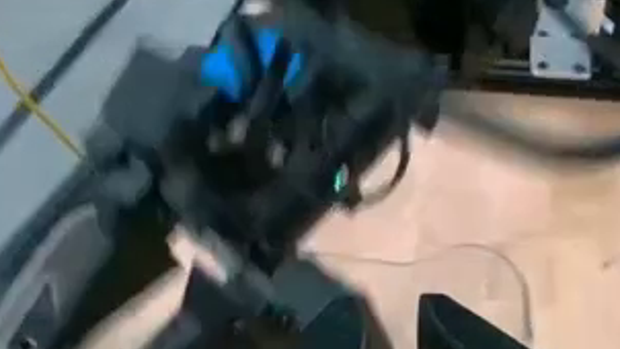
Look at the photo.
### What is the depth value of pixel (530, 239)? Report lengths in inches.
Roughly 18.5 inches.

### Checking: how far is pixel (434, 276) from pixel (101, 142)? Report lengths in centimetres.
The distance is about 24.9 centimetres.

